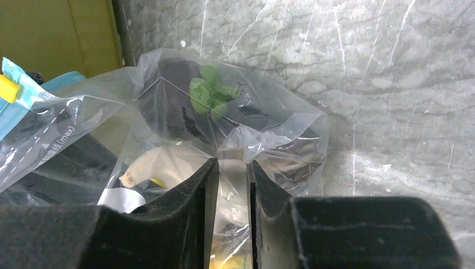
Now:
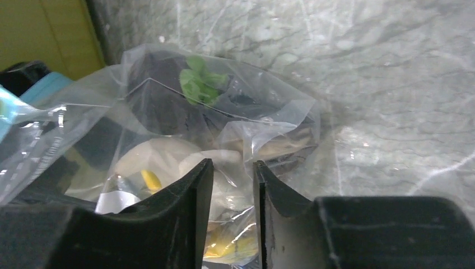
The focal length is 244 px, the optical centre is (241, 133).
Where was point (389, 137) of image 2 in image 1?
[415, 187]
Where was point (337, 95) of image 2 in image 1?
[364, 133]
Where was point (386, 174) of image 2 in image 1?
hidden
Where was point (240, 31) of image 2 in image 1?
[266, 49]
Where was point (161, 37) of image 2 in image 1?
[182, 41]
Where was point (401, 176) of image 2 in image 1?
hidden
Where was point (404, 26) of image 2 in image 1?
[453, 75]
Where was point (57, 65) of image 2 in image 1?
[75, 57]
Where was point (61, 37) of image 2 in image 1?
[82, 29]
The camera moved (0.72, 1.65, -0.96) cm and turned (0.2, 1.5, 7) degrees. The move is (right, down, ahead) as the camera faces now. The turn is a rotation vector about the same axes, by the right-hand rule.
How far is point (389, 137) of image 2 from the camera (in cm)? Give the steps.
Same point in image 1: (415, 187)
Lens distortion: small
With the camera's turn undone = (415, 187) rotated by (-0.2, -1.5, -7) degrees = (411, 166)
Shift in y = 166 - 137 = 29 px
Pixels from centre = 166 - 133 = 33 px
Depth = (focal length × move down - pixels from centre × move ahead) / shift = (244 × 1.65 - 33 × (-0.96)) / 29 = (402.6 - (-31.68)) / 29 = 434.28 / 29 = 15.0 cm
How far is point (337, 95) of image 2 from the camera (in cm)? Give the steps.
Same point in image 1: (364, 133)
Lens distortion: small
With the camera's turn undone = (364, 133) rotated by (-0.2, -1.5, -7) degrees = (355, 119)
Shift in y = 119 - 95 = 24 px
Pixels from centre = 119 - 133 = -14 px
Depth = (focal length × move down - pixels from centre × move ahead) / shift = (244 × 1.65 - (-14) × (-0.96)) / 24 = (402.6 - 13.44) / 24 = 389.16 / 24 = 16.2 cm
